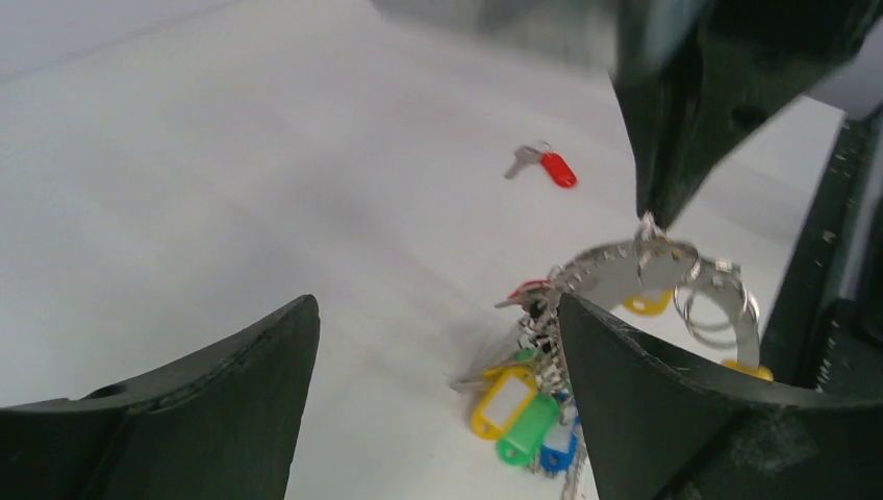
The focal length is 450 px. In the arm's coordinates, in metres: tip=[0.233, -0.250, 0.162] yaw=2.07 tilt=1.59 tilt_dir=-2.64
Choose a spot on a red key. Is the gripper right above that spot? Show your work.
Red key: at (559, 171)
Where the gripper would land: (426, 447)
Error right in the image ≈ 0.118 m
Error up in the image ≈ 0.246 m
Image right, in the arm's axes = (cos(yaw), sin(yaw)) = (cos(2.07), sin(2.07)) = (-0.479, 0.878)
Image up, in the arm's axes = (-sin(yaw), cos(yaw)) = (-0.878, -0.479)
Move = error right × image right + error up × image up = 0.118 × (-0.479, 0.878) + 0.246 × (-0.878, -0.479) = (-0.273, -0.014) m
Goal = tip + move = (0.233, -0.250) + (-0.273, -0.014) = (-0.040, -0.264) m
Distance to move = √((-0.273)² + (-0.014)²) = 0.273 m
Lined up (within 0.02 m)? 0.273 ≥ 0.02, so no
